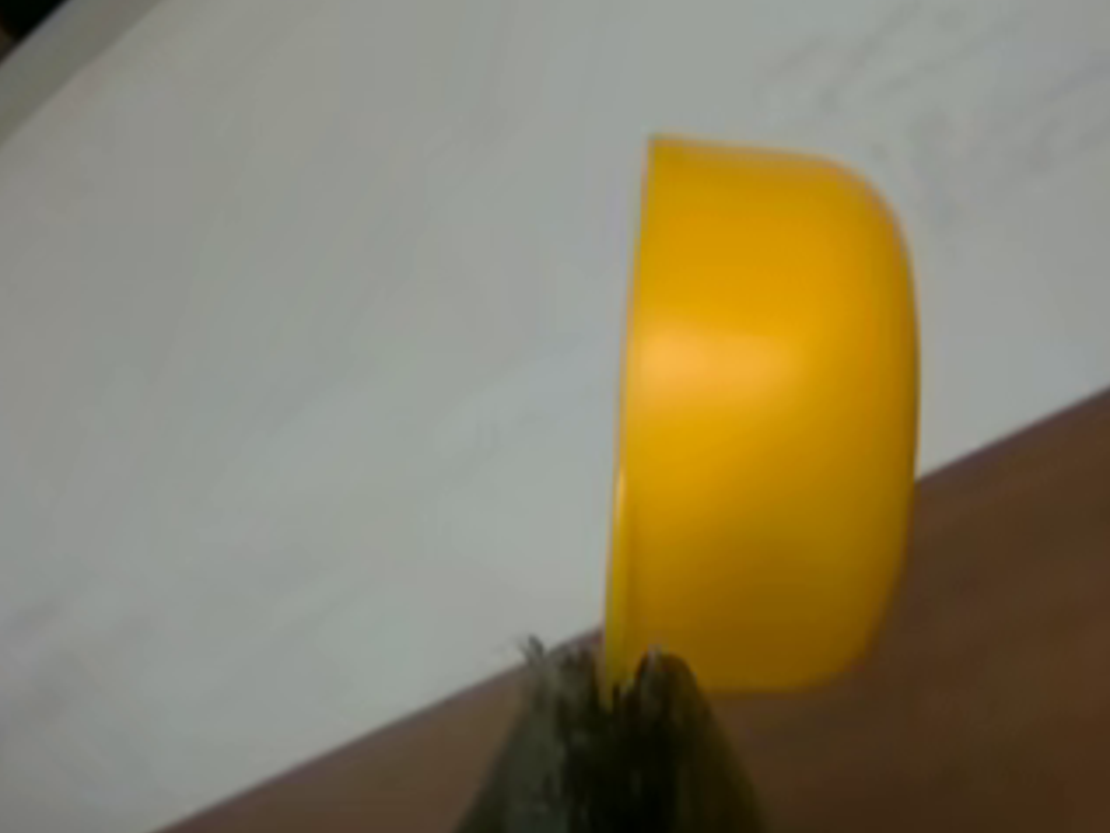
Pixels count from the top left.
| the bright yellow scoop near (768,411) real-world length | 5 centimeters |
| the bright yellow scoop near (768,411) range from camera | 11 centimeters |
